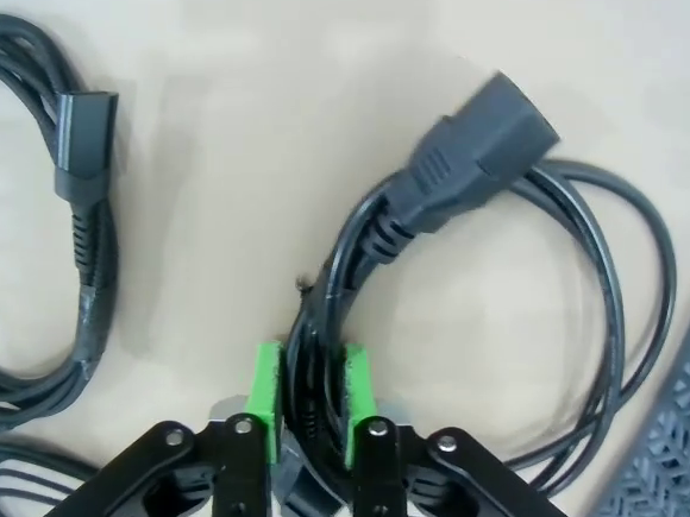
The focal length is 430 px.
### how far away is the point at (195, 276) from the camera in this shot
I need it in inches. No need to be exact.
6 in.

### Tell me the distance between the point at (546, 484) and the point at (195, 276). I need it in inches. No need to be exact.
8 in.

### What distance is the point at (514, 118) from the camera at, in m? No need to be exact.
0.09 m.

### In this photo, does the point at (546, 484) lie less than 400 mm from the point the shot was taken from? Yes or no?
Yes.

